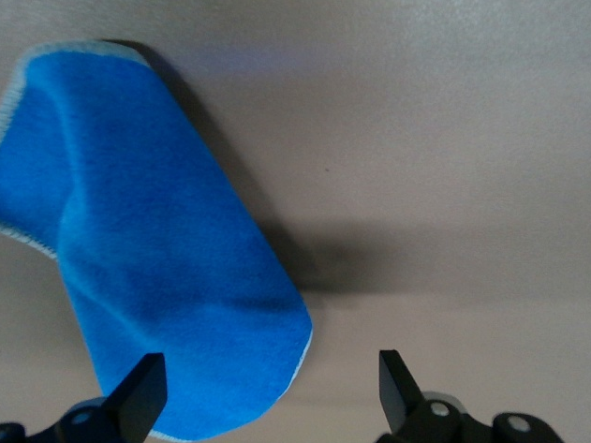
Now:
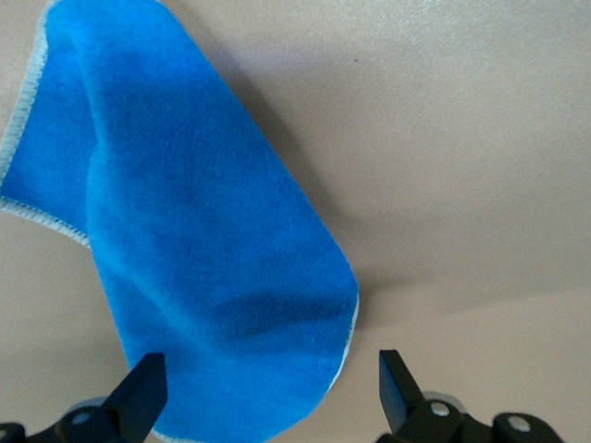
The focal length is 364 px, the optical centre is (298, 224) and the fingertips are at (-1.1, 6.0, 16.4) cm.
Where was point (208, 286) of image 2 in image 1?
[174, 318]
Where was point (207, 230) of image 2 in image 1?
[177, 272]
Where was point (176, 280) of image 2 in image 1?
[144, 312]
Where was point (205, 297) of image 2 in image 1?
[170, 328]
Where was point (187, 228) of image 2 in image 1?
[159, 269]
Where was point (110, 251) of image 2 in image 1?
[82, 280]
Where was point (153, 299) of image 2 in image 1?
[121, 320]
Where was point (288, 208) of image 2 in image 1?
[255, 263]
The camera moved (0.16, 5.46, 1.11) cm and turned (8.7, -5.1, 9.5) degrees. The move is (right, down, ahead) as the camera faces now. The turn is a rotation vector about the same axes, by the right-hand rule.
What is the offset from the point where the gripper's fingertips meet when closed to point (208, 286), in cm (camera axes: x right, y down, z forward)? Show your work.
Match in image 1: (174, 318)
Lens distortion: small
Without the rotation = (174, 318) rotated by (-8.7, 5.1, -9.5) degrees = (225, 394)
Parallax in y = 394 − 286 = 108 px
Pixels from centre = 394 − 224 = 170 px
Depth = (focal length × move down − pixels from centre × move ahead) ÷ parallax = (364 × 5.46 − 170 × 1.11) ÷ 108 = (1987.44 − 188.7) ÷ 108 = 1798.74 ÷ 108 = 16.7 cm
Right of the camera = (x − centre x) × depth ÷ focal length = (208 − 298) × 16.7 ÷ 364 = -4.1 cm
Down from the camera = (y − centre y) × depth ÷ focal length = (286 − 224) × 16.7 ÷ 364 = 2.8 cm
Offset = (right, down, depth) − fingertips = (-4.1, 2.8, 16.7) − (-1.1, 6.0, 16.4) = (-3.0, -3.2, 0.3) cm
Between the fingers? no
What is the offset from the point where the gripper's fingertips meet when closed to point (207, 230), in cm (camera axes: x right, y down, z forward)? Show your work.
Match in image 1: (177, 272)
Lens distortion: small
Without the rotation = (177, 272) rotated by (-8.7, 5.1, -9.5) degrees = (222, 345)
Parallax in y = 345 − 230 = 115 px
Pixels from centre = 345 − 224 = 121 px
Depth = (focal length × move down − pixels from centre × move ahead) ÷ parallax = (364 × 5.46 − 121 × 1.11) ÷ 115 = (1987.44 − 134.31) ÷ 115 = 1853.13 ÷ 115 = 16.1 cm
Right of the camera = (x − centre x) × depth ÷ focal length = (207 − 298) × 16.1 ÷ 364 = -4.0 cm
Down from the camera = (y − centre y) × depth ÷ focal length = (230 − 224) × 16.1 ÷ 364 = 0.3 cm
Offset = (right, down, depth) − fingertips = (-4.0, 0.3, 16.1) − (-1.1, 6.0, 16.4) = (-2.9, -5.7, -0.3) cm
Between the fingers? no
